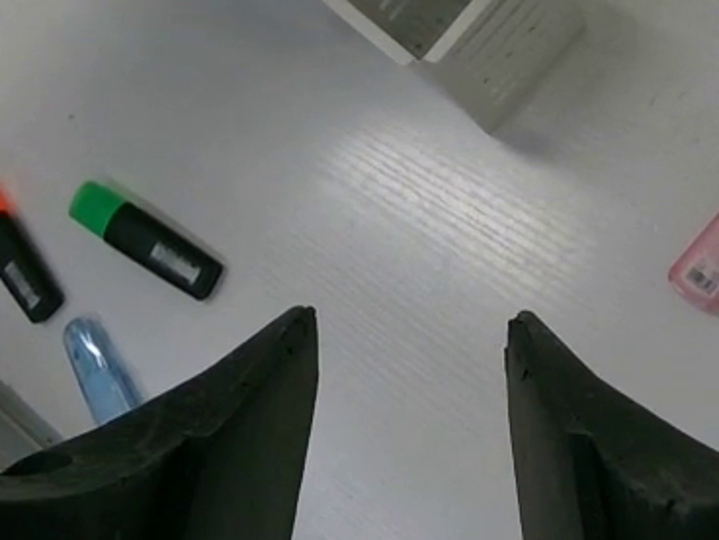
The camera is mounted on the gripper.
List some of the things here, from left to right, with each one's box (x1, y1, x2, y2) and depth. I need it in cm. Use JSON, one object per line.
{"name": "blue plastic object", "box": [63, 317, 141, 427], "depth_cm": 42.7}
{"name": "green and black highlighter", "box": [68, 182, 225, 299], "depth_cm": 43.9}

